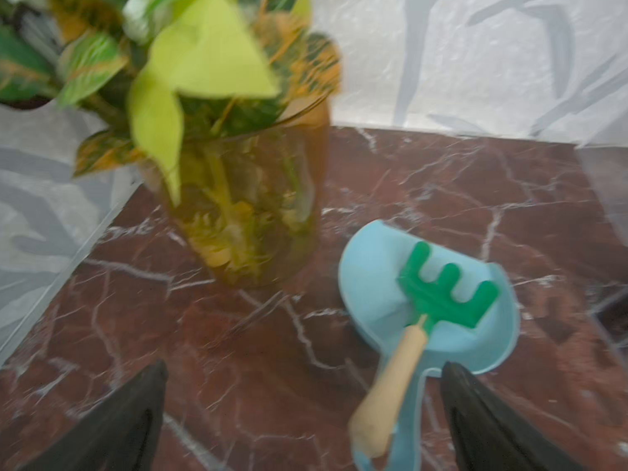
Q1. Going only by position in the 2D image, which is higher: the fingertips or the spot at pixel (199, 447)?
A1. the fingertips

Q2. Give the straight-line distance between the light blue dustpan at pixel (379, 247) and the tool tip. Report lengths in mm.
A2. 214

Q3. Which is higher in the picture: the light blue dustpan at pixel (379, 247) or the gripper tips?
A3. the light blue dustpan at pixel (379, 247)

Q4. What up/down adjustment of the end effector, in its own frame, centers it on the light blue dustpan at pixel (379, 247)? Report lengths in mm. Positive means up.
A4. -69

